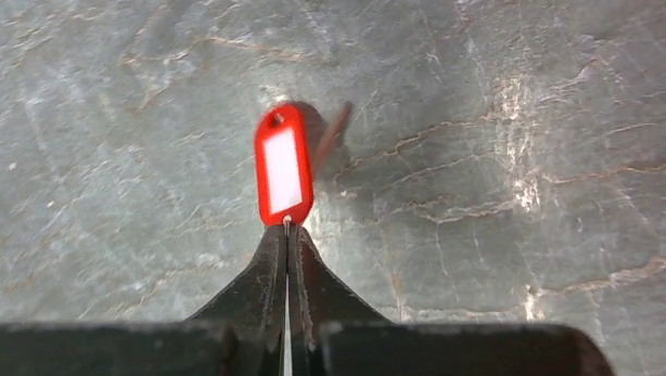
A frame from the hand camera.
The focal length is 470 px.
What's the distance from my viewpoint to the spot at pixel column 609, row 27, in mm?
Looks like 146 mm.
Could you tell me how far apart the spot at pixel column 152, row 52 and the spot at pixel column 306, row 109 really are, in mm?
Best guess: 66 mm.
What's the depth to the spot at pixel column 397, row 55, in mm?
I'd estimate 160 mm.
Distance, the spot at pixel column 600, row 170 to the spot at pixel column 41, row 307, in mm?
They're about 257 mm apart.
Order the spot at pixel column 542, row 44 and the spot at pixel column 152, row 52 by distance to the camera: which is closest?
Looks like the spot at pixel column 542, row 44.
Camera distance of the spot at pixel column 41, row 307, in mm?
The spot at pixel column 41, row 307 sits about 230 mm away.
